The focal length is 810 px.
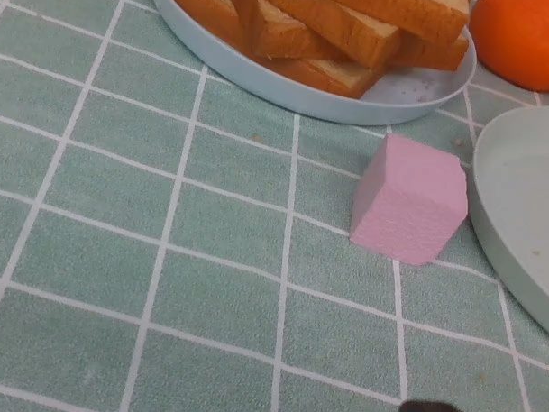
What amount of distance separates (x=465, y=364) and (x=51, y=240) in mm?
162

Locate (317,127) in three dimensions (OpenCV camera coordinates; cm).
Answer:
(2.0, -3.8, 39.8)

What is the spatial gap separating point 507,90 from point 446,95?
64 mm

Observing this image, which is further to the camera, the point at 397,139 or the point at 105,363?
the point at 397,139

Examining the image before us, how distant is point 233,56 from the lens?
37.9cm

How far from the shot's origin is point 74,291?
268mm

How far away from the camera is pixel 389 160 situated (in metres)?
0.332

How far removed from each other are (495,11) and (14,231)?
32.5 cm

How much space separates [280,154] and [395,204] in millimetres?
67

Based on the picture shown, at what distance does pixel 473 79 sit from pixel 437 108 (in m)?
0.051

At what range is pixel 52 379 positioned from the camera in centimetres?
24.0

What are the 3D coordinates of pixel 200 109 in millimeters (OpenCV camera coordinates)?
(-34, -44, 374)

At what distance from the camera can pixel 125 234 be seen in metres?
0.298

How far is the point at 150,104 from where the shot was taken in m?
0.364

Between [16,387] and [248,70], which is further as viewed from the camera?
[248,70]

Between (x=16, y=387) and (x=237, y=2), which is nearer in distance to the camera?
(x=16, y=387)

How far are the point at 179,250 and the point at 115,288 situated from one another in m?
0.035

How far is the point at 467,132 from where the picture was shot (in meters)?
0.450

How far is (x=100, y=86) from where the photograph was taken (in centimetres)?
36.0

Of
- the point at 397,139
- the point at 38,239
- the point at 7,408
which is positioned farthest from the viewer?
the point at 397,139

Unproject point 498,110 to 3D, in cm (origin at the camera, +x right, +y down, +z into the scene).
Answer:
(12.5, -5.3, 47.6)

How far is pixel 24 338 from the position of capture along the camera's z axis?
0.247 metres

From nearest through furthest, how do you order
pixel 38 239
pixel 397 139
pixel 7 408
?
pixel 7 408 < pixel 38 239 < pixel 397 139
